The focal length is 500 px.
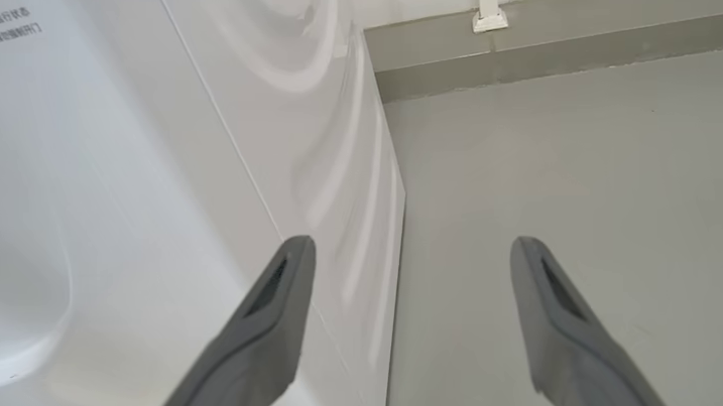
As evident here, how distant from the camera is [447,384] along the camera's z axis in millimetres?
559

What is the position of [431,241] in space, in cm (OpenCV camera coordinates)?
(10.6, 5.9, 74.6)

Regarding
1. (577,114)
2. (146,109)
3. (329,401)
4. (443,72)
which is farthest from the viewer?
(443,72)

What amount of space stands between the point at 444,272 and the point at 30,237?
1.641ft

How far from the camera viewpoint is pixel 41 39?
203mm

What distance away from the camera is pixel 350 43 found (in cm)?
59.9

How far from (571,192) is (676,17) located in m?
0.510

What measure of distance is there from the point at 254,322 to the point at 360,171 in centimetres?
48.2

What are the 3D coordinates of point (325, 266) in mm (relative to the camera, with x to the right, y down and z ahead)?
(-30, 53, 410)

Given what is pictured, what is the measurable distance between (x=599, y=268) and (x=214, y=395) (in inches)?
25.47

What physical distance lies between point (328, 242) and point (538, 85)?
78.4cm

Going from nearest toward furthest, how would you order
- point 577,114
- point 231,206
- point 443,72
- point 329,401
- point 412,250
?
point 231,206 < point 329,401 < point 412,250 < point 577,114 < point 443,72

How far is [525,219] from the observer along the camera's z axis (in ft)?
2.403

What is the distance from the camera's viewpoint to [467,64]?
1054 mm

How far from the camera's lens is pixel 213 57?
0.924ft

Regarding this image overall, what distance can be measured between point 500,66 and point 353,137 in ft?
2.019

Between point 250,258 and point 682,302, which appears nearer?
point 250,258

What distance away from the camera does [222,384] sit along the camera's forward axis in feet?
0.243

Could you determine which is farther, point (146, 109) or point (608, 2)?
point (608, 2)

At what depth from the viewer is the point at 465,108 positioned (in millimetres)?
1036

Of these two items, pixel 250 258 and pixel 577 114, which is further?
pixel 577 114

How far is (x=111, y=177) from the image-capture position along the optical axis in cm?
24.6

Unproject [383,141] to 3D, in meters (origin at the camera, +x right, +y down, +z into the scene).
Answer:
(0.032, -0.088, 0.719)
